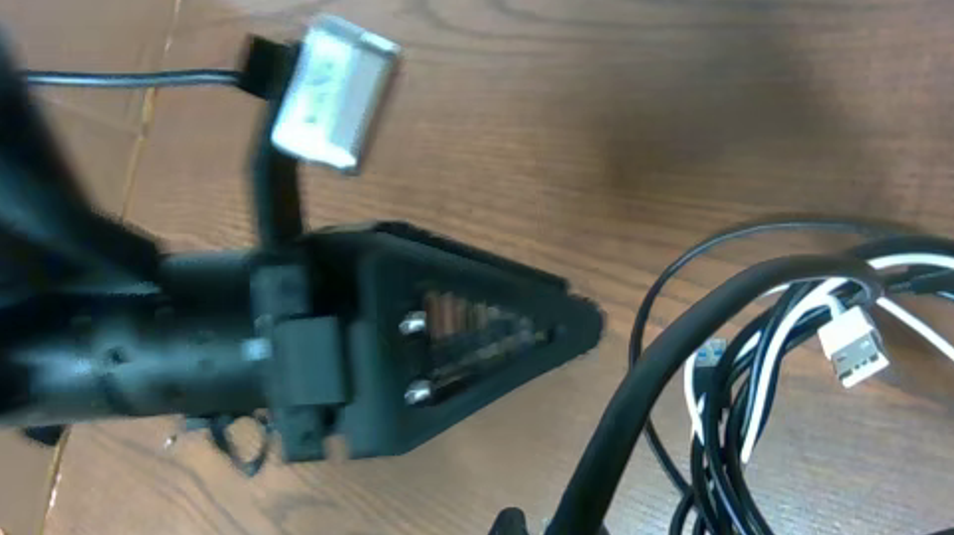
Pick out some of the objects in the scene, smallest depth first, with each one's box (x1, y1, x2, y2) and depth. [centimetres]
1. black plastic part: [252, 250, 335, 462]; 17.5 cm
2. black plastic part: [272, 317, 349, 406]; 18.1 cm
3. black plastic part: [311, 224, 603, 458]; 19.1 cm
4. black plastic part: [252, 48, 303, 252]; 20.0 cm
5. black plastic part: [238, 36, 296, 99]; 20.4 cm

